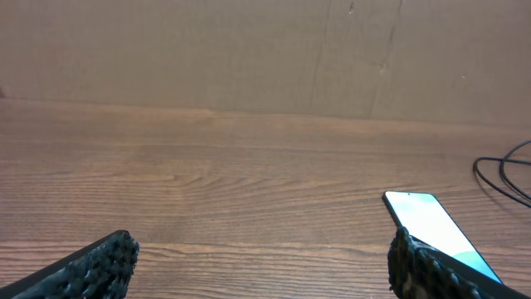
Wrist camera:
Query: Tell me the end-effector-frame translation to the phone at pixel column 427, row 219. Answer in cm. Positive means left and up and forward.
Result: (-20.9, -16.1, 20.1)
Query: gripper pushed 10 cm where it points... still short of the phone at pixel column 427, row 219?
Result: yes
